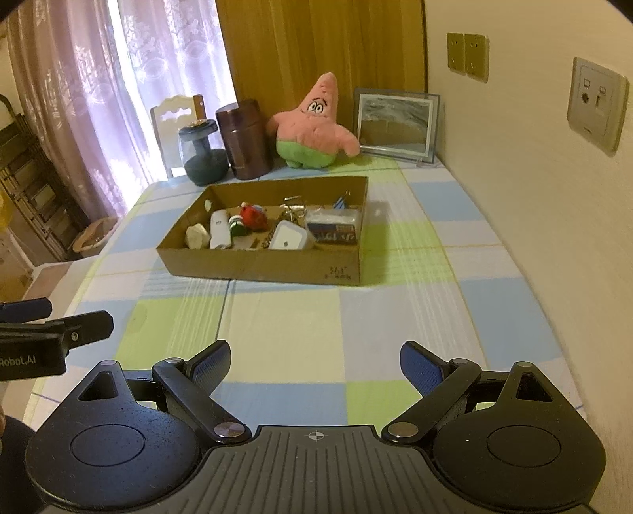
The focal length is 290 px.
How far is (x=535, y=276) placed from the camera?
348mm

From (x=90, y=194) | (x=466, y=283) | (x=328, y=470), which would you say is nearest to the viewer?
(x=328, y=470)

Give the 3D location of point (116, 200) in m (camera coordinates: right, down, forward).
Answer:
(-1.414, -0.519, 1.712)

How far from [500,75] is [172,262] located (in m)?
0.625

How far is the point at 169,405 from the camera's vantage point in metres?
0.076

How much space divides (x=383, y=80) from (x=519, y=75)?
427 millimetres

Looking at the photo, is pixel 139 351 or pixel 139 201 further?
pixel 139 201

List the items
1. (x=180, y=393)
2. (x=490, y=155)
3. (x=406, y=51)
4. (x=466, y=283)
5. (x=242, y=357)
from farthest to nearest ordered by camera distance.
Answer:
1. (x=406, y=51)
2. (x=490, y=155)
3. (x=466, y=283)
4. (x=242, y=357)
5. (x=180, y=393)

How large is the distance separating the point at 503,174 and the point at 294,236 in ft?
1.185

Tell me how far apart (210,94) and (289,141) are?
109.3 cm

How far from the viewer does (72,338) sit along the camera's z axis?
0.130m

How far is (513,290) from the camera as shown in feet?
1.191

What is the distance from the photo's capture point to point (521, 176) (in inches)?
13.76

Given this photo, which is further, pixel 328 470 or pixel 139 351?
pixel 139 351

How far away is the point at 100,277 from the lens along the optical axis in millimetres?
513

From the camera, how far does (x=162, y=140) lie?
51.42 inches

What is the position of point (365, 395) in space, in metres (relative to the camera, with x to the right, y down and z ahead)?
(0.055, 0.132, 0.301)

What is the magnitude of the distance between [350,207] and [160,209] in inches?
19.01

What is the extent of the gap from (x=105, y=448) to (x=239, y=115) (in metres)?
0.708

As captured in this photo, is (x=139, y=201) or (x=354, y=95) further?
(x=139, y=201)

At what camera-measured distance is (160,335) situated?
0.396 m

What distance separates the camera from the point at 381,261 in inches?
17.44

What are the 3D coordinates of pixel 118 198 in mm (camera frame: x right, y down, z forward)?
(-1388, -530, 1707)
